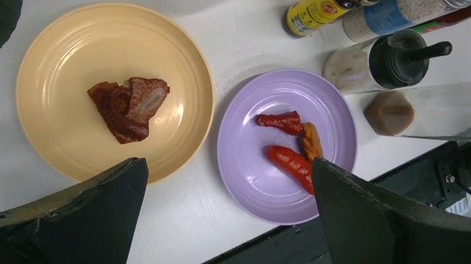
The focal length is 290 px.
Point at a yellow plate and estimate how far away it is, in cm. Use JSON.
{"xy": [111, 42], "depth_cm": 31.7}
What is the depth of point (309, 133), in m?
0.374
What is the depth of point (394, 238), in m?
0.073
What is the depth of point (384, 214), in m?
0.078
